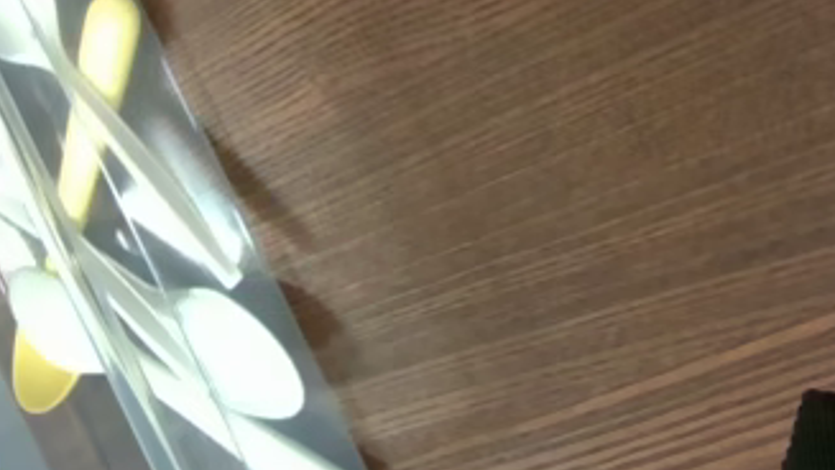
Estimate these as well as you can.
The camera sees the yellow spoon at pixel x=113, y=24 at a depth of 28.4 cm.
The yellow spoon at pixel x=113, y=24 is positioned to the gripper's left.
